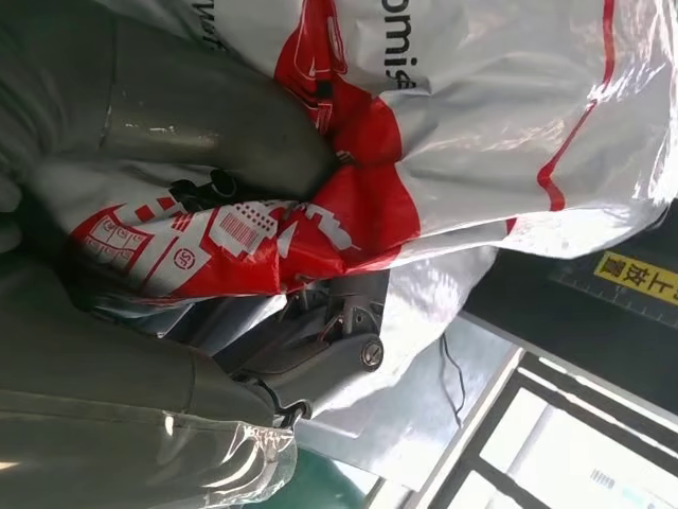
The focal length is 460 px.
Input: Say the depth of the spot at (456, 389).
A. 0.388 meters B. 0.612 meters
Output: B
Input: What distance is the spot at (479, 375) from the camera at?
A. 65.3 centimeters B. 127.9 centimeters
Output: A
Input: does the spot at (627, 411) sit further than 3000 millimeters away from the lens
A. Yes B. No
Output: B
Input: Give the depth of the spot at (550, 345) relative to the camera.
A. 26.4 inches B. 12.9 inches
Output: B
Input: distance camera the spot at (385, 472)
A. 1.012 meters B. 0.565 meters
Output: B
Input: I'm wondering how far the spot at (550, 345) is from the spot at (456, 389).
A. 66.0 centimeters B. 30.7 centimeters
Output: B
